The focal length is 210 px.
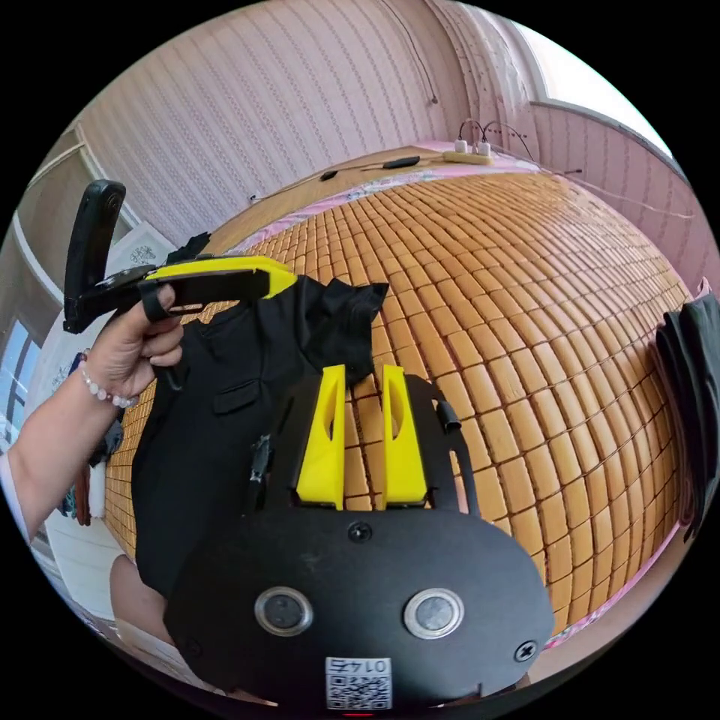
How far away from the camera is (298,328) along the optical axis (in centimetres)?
24.2

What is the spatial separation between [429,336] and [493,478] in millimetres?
133

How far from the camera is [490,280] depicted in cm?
20.0

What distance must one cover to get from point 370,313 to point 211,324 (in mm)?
319

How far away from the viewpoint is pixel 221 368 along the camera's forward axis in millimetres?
272

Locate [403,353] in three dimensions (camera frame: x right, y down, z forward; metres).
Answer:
(0.040, -0.013, 0.191)

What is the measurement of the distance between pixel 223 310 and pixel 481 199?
21.96 inches

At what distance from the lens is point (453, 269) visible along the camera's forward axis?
22.4 centimetres

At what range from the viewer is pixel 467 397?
15.2cm

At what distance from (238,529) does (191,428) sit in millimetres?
292

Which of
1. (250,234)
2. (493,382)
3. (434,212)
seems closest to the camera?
(493,382)

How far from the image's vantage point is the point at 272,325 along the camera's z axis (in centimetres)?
25.9

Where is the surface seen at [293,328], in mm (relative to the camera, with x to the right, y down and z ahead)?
(-83, -49, 249)

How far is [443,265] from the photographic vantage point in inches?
9.17

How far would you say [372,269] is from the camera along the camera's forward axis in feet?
0.885

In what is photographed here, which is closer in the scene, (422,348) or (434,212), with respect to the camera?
(422,348)

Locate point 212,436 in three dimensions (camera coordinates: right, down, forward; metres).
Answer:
(-0.186, 0.087, 0.217)

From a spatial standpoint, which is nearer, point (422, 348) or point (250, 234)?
point (422, 348)

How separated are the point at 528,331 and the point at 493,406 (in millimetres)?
87

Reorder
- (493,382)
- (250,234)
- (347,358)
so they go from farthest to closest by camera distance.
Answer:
(250,234)
(347,358)
(493,382)

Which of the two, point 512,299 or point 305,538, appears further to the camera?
point 512,299

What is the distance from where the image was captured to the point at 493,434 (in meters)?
0.133

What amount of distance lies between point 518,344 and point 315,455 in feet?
0.615
